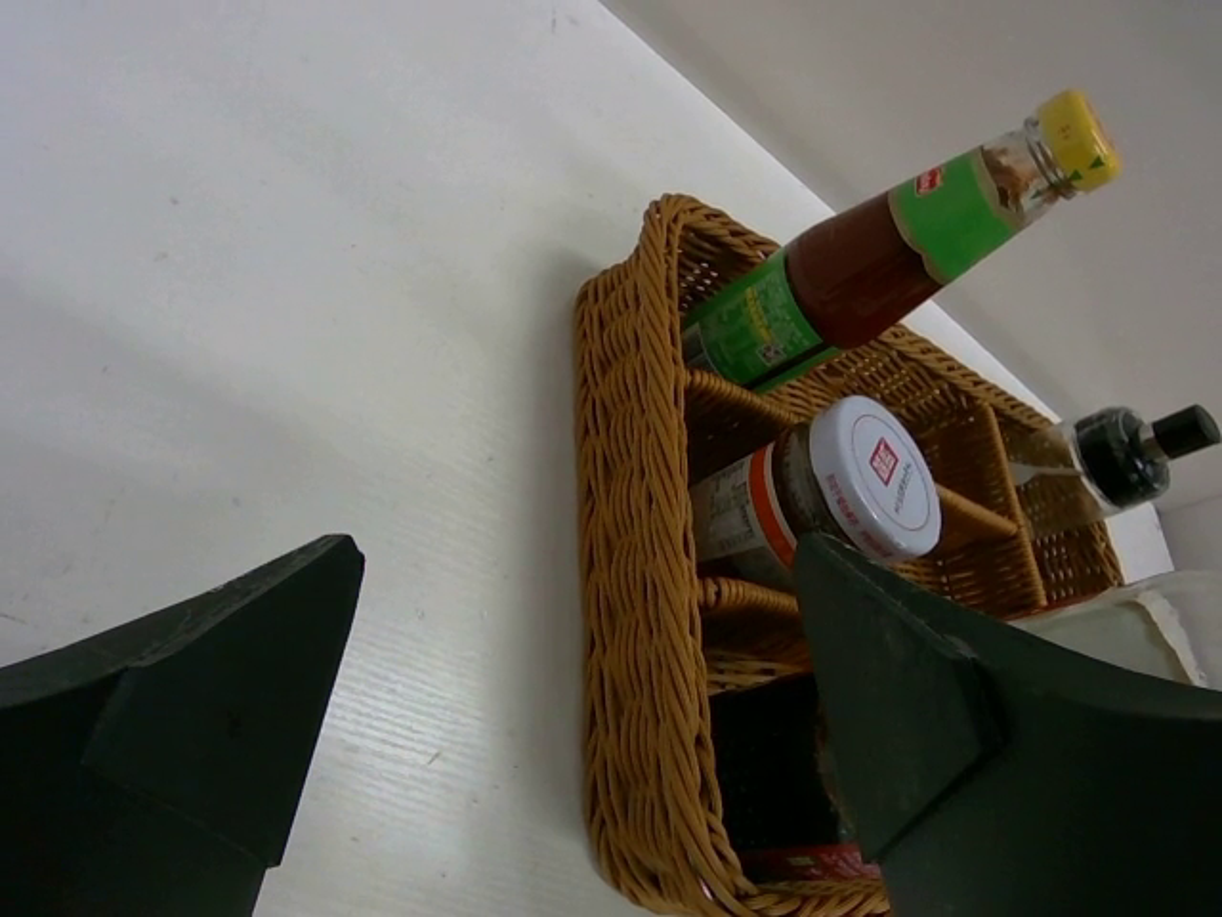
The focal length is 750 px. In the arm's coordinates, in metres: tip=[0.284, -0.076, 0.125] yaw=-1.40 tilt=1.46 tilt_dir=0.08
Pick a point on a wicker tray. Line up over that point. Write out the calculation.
Wicker tray: at (676, 639)
Where the gripper would land: (355, 679)
Gap right in the image ≈ 0.077 m
Gap up in the image ≈ 0.013 m
Image right, in the arm's axes = (cos(yaw), sin(yaw)) = (cos(-1.40), sin(-1.40)) = (0.170, -0.985)
Image up, in the arm's axes = (-sin(yaw), cos(yaw)) = (0.985, 0.170)
Move = gap right · image right + gap up · image up = 0.077 · (0.170, -0.985) + 0.013 · (0.985, 0.170) = (0.026, -0.074) m
Goal = tip + move = (0.284, -0.076) + (0.026, -0.074) = (0.310, -0.150) m
Length of the move = √(0.026² + (-0.074)²) = 0.078 m
Lined up already (within 0.02 m)? 0.078 ≥ 0.02, so no
